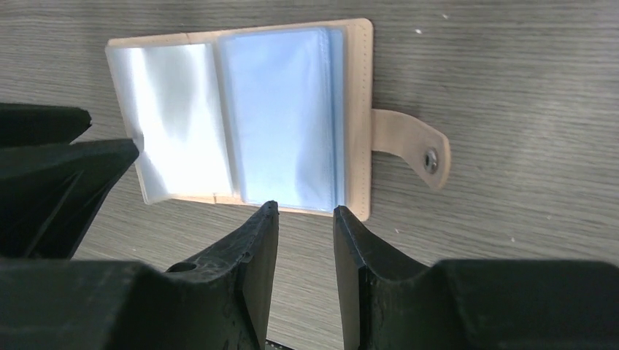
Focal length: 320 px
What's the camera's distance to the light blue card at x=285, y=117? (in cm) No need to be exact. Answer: The camera is 17 cm from the light blue card at x=285, y=117.
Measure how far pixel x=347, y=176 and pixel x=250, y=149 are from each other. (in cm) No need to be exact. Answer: Around 6 cm.
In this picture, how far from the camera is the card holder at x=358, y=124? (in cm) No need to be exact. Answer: The camera is 16 cm from the card holder at x=358, y=124.
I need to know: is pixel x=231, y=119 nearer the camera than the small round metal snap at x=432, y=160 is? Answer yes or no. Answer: No
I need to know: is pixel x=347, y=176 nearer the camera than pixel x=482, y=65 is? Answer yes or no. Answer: No
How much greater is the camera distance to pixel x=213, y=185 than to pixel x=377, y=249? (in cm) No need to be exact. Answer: Pixel x=213, y=185 is 11 cm farther back.
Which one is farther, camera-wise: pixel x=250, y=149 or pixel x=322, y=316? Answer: Pixel x=322, y=316 is the more distant one.
